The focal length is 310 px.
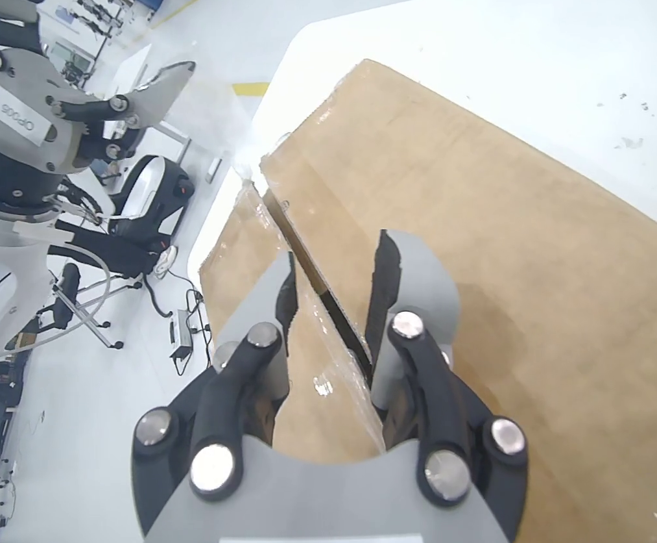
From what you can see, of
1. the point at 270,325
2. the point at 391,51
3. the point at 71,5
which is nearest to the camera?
the point at 270,325

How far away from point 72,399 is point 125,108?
3.656 m

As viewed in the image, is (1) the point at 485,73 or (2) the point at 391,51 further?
(2) the point at 391,51

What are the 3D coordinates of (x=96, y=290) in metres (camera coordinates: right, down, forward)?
(-1.920, 0.148, 2.559)

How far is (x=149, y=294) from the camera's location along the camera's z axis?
2249mm

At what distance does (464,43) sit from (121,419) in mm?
2661

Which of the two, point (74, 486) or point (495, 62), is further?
point (74, 486)

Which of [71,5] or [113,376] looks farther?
[71,5]

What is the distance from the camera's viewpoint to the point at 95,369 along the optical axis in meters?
2.612

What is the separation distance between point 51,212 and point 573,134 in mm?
439

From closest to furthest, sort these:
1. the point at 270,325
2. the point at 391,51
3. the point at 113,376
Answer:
the point at 270,325
the point at 391,51
the point at 113,376

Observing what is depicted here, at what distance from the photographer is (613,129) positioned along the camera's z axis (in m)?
0.233

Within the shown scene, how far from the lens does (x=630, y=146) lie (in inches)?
8.82

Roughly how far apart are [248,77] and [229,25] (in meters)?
1.012

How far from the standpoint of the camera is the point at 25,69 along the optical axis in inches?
7.03

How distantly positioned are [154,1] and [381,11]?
6.769m

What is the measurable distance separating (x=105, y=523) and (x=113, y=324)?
4.512ft

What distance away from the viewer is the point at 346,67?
492mm

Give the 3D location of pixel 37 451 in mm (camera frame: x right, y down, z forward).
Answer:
(-3044, 1887, 3155)

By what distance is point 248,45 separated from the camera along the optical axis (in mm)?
2242

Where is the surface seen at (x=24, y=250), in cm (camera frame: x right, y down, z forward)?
(-22.6, -1.5, 22.3)

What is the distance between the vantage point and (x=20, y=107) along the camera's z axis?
176 mm

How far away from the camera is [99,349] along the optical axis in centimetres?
263.7
